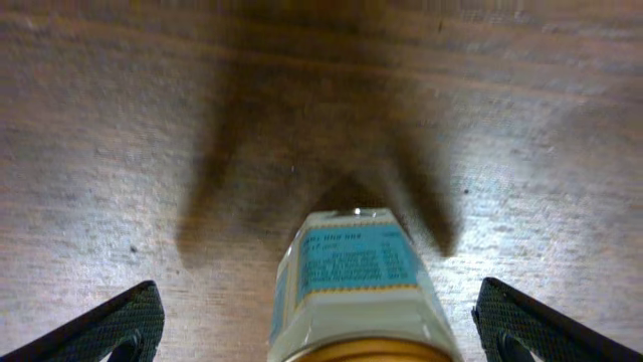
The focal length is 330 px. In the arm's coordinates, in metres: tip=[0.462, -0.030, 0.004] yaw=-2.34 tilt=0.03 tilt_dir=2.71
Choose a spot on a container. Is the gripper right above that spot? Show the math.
Container: at (358, 312)
Going straight down, the gripper lands at: (319, 267)
Gap right in the picture ~ 0.007 m
Gap up in the picture ~ 0.024 m (measured in the arm's xy plane; from this camera angle, the point appears below the landing spot)
Picture right, in the arm's axes = (cos(yaw), sin(yaw)) = (cos(-2.34), sin(-2.34)) = (-0.696, -0.718)
Picture up, in the arm's axes = (-sin(yaw), cos(yaw)) = (0.718, -0.696)
Move = gap right * picture right + gap up * picture up = 0.007 * (-0.696, -0.718) + 0.024 * (0.718, -0.696) = (0.012, -0.022) m
New position = tip + move = (0.462, -0.030) + (0.012, -0.022) = (0.474, -0.052) m
Distance to move = sqrt(0.012**2 + (-0.022)**2) = 0.025 m
Lined up (within 0.02 m)? 0.025 >= 0.02, so no
